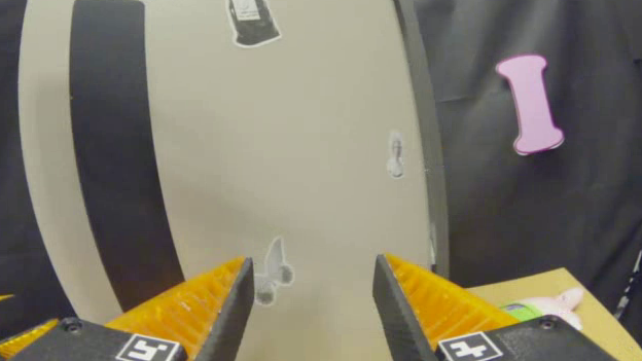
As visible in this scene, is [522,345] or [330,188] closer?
[522,345]

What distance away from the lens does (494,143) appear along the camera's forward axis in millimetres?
806

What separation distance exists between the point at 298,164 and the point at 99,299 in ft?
0.495

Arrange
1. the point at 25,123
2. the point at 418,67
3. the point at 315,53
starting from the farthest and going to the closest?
the point at 418,67
the point at 315,53
the point at 25,123

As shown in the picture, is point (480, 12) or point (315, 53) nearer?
point (315, 53)

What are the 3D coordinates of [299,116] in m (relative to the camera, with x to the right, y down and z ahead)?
(-0.014, -0.048, 0.215)

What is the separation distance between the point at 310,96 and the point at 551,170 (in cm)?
84.9

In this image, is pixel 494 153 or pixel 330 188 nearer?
pixel 330 188

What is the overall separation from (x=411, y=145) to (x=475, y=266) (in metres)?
0.747

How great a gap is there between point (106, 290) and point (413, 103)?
0.333 m

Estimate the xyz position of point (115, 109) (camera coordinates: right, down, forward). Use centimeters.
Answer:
(-9.1, -3.2, 12.2)

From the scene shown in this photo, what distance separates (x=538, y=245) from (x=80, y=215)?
1.049 m

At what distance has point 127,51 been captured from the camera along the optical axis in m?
0.123

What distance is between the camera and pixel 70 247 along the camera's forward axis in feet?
0.354

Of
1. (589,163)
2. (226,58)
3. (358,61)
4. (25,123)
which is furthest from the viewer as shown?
(589,163)

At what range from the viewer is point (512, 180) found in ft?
2.650

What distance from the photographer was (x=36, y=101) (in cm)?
9.2

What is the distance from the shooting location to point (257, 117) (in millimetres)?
188

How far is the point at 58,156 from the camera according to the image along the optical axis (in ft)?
0.339

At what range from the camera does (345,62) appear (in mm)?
253

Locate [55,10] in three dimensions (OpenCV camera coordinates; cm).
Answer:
(-11.7, -7.8, 9.0)

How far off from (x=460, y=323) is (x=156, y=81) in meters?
0.170

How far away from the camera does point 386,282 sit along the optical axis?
0.133 metres
